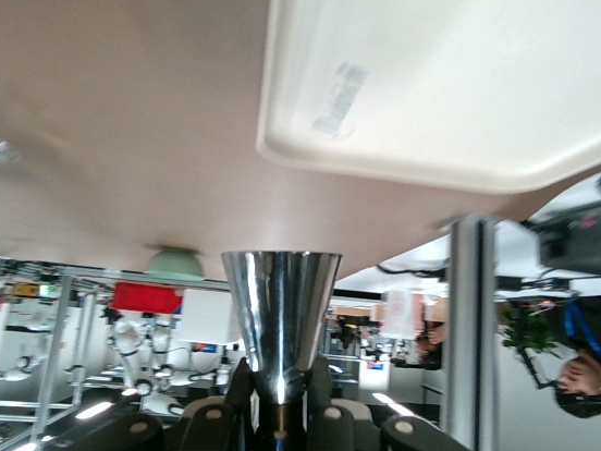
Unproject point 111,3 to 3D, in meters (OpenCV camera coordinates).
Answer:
(-0.086, -0.100, 0.195)

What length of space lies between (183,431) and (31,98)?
27.6cm

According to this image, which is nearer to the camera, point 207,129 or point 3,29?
point 3,29

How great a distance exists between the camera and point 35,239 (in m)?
0.997

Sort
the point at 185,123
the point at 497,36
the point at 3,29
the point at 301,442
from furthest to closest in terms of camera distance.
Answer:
1. the point at 185,123
2. the point at 3,29
3. the point at 497,36
4. the point at 301,442

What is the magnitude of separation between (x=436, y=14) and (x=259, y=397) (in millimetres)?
166

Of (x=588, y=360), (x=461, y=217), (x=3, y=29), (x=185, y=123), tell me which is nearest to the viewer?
(x=3, y=29)

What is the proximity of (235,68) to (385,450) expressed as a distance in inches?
7.95

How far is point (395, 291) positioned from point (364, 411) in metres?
1.335

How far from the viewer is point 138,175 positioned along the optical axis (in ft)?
1.456

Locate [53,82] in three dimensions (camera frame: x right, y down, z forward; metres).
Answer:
(-0.155, -0.090, 0.270)

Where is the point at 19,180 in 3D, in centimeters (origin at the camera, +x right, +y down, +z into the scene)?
(-33.2, -5.3, 50.2)

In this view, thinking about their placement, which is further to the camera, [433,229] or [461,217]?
[433,229]

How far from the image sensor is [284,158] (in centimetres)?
31.9

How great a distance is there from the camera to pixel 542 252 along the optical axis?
469mm

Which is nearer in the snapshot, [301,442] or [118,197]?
[301,442]

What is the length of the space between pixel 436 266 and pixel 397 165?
1.859ft

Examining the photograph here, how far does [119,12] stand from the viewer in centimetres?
20.0

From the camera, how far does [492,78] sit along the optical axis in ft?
0.710

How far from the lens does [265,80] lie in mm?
229

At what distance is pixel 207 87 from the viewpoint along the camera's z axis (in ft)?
0.848

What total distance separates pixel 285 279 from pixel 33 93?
0.256 meters

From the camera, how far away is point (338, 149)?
0.321 metres
